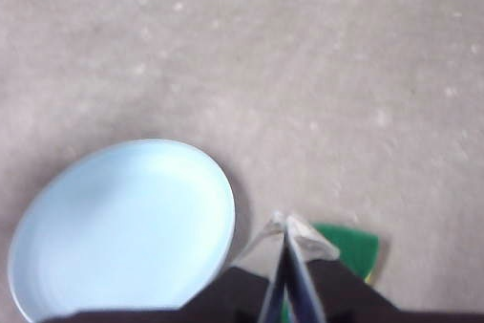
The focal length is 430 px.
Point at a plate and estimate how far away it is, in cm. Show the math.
Pixel: (122, 226)
Edges: (12, 240), (235, 215)
Apparent span = √((235 − 12)² + (240 − 215)²) = 224 px
Real span ≈ 19.7 cm
Distance from the camera = focal length × real span ÷ apparent span = 430 × 19.7 ÷ 224 = 37.8 cm
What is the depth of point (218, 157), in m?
0.454
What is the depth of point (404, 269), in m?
0.360
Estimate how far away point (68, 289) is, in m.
0.368
